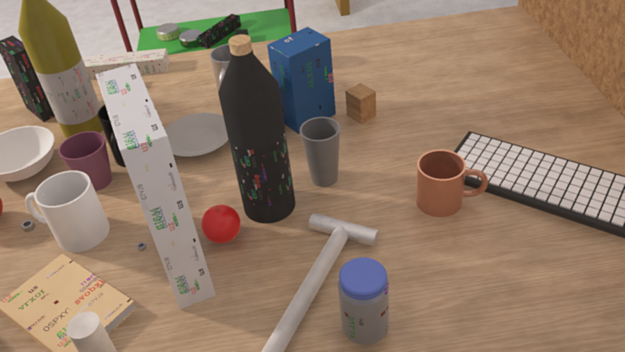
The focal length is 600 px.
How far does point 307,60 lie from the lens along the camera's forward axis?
1.086 m

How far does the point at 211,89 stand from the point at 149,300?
0.568 m

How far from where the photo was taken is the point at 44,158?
110.7cm

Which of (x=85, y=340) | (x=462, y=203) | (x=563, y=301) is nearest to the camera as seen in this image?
(x=85, y=340)

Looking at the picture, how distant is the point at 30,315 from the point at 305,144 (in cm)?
48.3

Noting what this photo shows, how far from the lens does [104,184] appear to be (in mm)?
1089

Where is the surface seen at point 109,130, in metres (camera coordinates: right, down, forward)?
(-0.363, -0.082, 1.079)

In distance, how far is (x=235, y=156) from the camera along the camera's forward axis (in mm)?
916

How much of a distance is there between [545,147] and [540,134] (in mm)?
37

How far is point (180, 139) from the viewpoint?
3.872ft

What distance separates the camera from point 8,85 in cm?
140.7

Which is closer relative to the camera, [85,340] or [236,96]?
[85,340]

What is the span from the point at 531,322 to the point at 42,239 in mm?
776

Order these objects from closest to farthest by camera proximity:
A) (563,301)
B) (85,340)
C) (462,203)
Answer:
(85,340), (563,301), (462,203)

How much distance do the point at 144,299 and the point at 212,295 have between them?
0.103m

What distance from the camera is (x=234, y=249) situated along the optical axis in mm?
951

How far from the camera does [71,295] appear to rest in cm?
88.5

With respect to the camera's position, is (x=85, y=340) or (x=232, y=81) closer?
(x=85, y=340)

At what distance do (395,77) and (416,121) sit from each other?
0.543 feet

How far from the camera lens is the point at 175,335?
838 millimetres

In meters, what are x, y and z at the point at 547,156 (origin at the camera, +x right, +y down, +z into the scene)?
(0.401, -0.034, 1.029)

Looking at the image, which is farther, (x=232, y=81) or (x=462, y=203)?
(x=462, y=203)

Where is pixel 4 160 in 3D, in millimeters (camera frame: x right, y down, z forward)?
(-598, -29, 1168)
